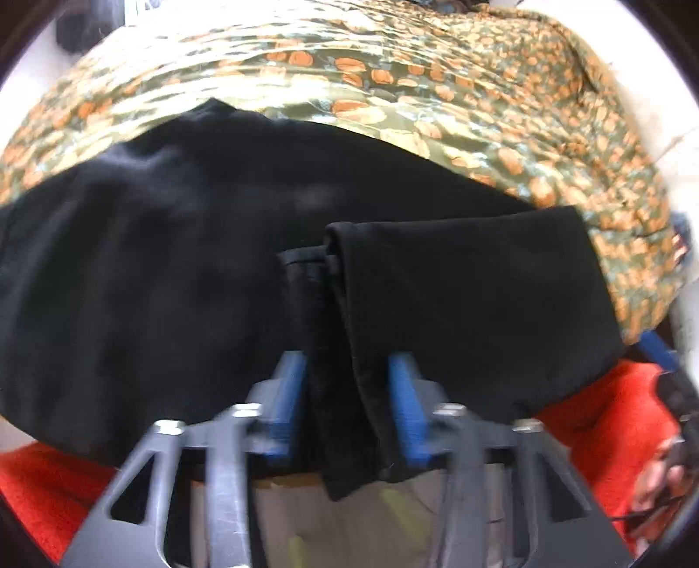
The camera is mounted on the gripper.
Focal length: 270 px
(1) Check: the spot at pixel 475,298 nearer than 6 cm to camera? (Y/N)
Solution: N.
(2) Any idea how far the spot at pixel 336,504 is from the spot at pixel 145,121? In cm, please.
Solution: 74.5 cm.
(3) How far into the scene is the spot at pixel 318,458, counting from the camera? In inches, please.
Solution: 4.1 in.
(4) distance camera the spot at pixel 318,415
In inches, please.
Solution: 4.2 in.
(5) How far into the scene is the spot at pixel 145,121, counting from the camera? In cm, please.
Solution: 17.4 cm.
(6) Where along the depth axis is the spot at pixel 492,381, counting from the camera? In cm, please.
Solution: 13.0 cm.
